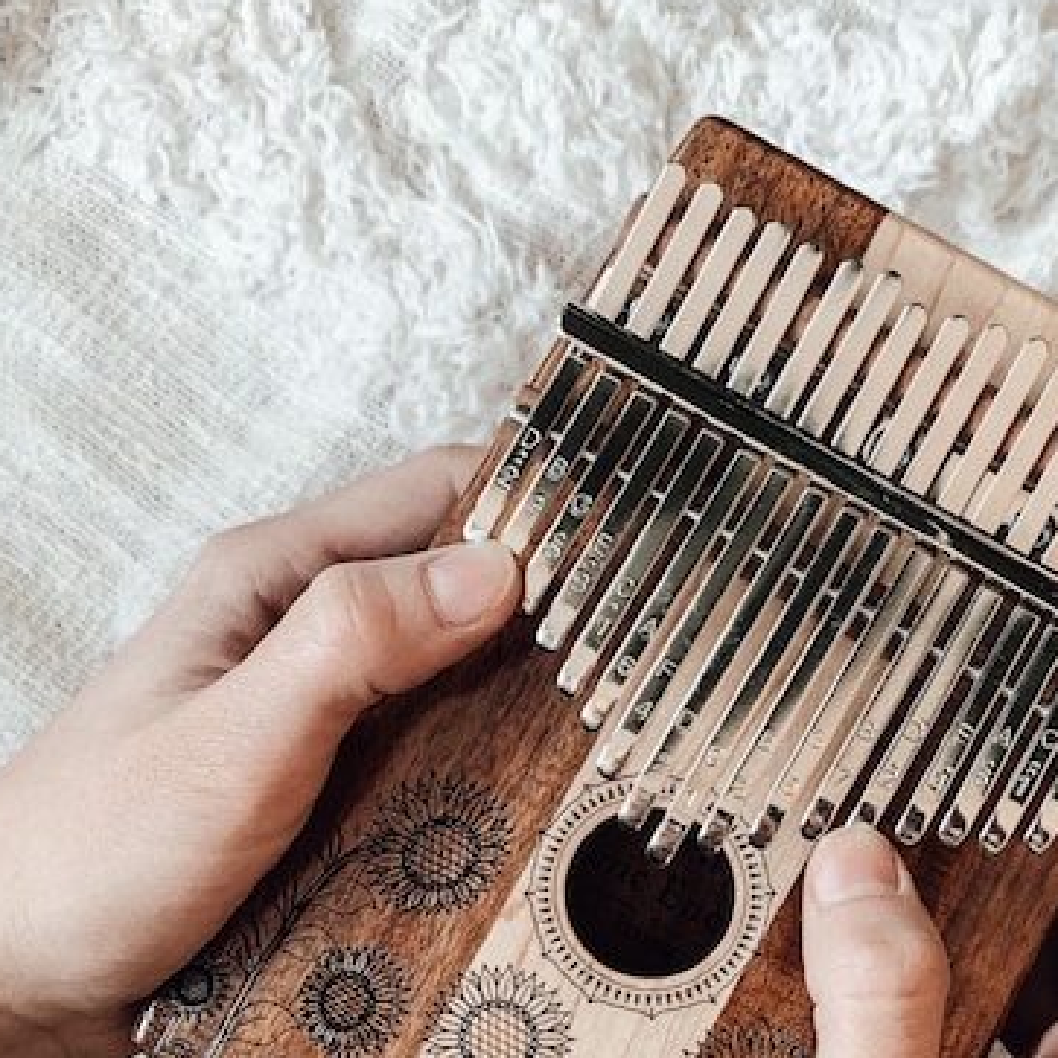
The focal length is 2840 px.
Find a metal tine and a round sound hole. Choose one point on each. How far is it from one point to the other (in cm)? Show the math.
Metal tine: pixel (750, 689), depth: about 45.8 cm
Round sound hole: pixel (648, 904), depth: about 48.0 cm
Difference in the image plane: about 4.0 cm
Depth difference = 48.0 - 45.8 = 2.2 cm
Straight-line distance = sqrt(difference in the image plane^2 + depth difference^2) = sqrt(4.0^2 + 2.2^2) = 4.6 cm
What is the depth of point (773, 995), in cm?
46.2
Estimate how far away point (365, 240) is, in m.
0.577
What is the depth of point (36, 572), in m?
0.587
